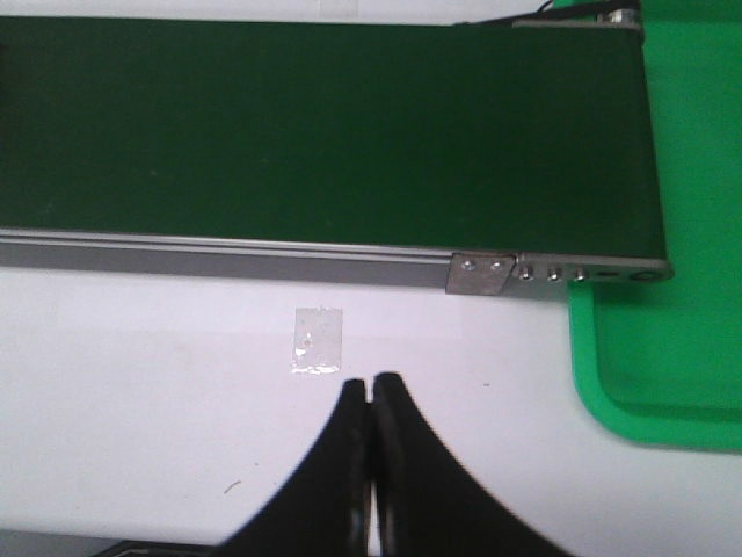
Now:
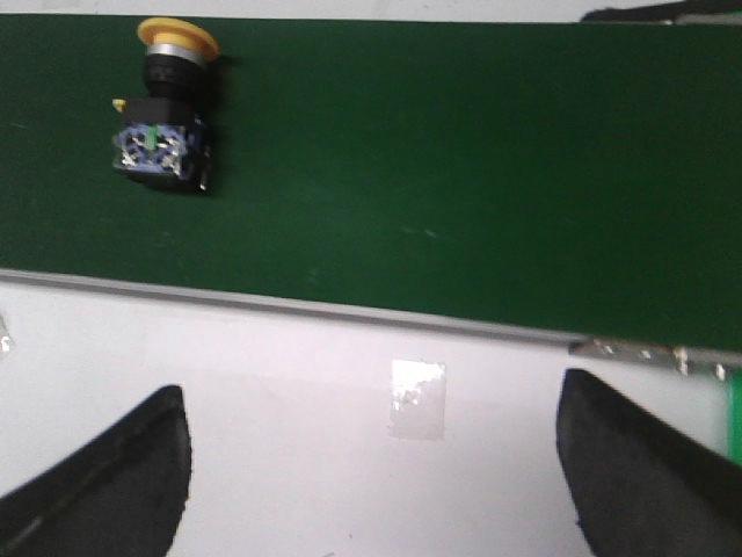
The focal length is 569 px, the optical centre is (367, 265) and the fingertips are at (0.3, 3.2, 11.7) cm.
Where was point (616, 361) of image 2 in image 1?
[484, 296]
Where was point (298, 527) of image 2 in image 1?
[206, 462]
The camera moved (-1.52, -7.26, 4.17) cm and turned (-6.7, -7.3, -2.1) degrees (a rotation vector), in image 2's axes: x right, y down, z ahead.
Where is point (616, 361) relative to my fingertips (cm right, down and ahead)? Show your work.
Match in image 1: (484, 296)
Lens distortion: small
With the camera's turn undone = (484, 296) rotated by (6.7, 7.3, 2.1) degrees = (562, 235)
Shift in y = 235 − 361 = -126 px
Pixels from centre = 235 − 265 = -30 px
Depth = (focal length × move down − pixels from centre × move ahead) / shift = (569 × (-7.26) − (-30) × 4.17) / (-126) = (-4130.94 − (-125.1)) / (-126) = -4005.84 / (-126) = 31.8 cm
Right of the camera ≈ 13.7 cm
Down from the camera ≈ 5.3 cm
Offset = (right, down, depth) − fingertips = (13.7, 5.3, 31.8) − (0.3, 3.2, 11.7) = (13.4, 2.1, 20.1) cm
Would closing now pinch that exact spot? no
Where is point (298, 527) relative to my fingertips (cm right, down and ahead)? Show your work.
Match in image 1: (206, 462)
Lens distortion: small
With the camera's turn undone = (206, 462) rotated by (6.7, 7.3, 2.1) degrees = (280, 381)
Shift in y = 381 − 527 = -146 px
Pixels from centre = 381 − 265 = 116 px
Depth = (focal length × move down − pixels from centre × move ahead) / shift = (569 × (-7.26) − 116 × 4.17) / (-146) = (-4130.94 − 483.72) / (-146) = -4614.66 / (-146) = 31.6 cm
Right of the camera ≈ -3.8 cm
Down from the camera ≈ 14.4 cm
Offset = (right, down, depth) − fingertips = (-3.8, 14.4, 31.6) − (0.3, 3.2, 11.7) = (-4.1, 11.2, 19.9) cm
Would closing now pinch that exact spot? no
